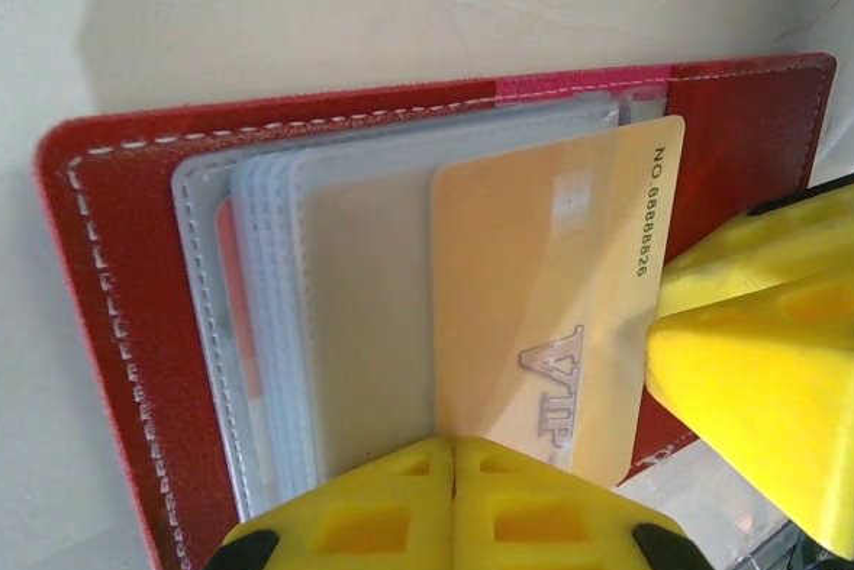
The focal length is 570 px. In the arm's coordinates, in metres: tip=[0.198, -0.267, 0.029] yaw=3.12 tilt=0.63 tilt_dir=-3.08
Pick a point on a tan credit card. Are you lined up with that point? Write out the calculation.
Tan credit card: at (550, 234)
Where the gripper would land if it went straight down: (412, 424)
Error right in the image ~ 0.019 m
Error up in the image ~ 0.037 m
Image right, in the arm's axes = (cos(yaw), sin(yaw)) = (cos(3.12), sin(3.12)) = (-1.000, 0.022)
Image up, in the arm's axes = (-sin(yaw), cos(yaw)) = (-0.022, -1.000)
Move = error right * image right + error up * image up = 0.019 * (-1.000, 0.022) + 0.037 * (-0.022, -1.000) = (-0.020, -0.037) m
Target = tip + move = (0.198, -0.267) + (-0.020, -0.037) = (0.178, -0.304) m
Length of the move = sqrt((-0.020)**2 + (-0.037)**2) = 0.042 m
Lined up (within 0.02 m)? 0.042 >= 0.02, so no
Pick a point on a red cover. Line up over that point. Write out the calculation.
Red cover: at (753, 110)
Where the gripper would land if it went straight down: (412, 424)
Error right in the image ~ 0.085 m
Error up in the image ~ 0.049 m
Image right, in the arm's axes = (cos(yaw), sin(yaw)) = (cos(3.12), sin(3.12)) = (-1.000, 0.022)
Image up, in the arm's axes = (-sin(yaw), cos(yaw)) = (-0.022, -1.000)
Move = error right * image right + error up * image up = 0.085 * (-1.000, 0.022) + 0.049 * (-0.022, -1.000) = (-0.086, -0.047) m
Target = tip + move = (0.198, -0.267) + (-0.086, -0.047) = (0.112, -0.314) m
Length of the move = sqrt((-0.086)**2 + (-0.047)**2) = 0.098 m
Lined up before moving (within 0.02 m)? 0.098 >= 0.02, so no
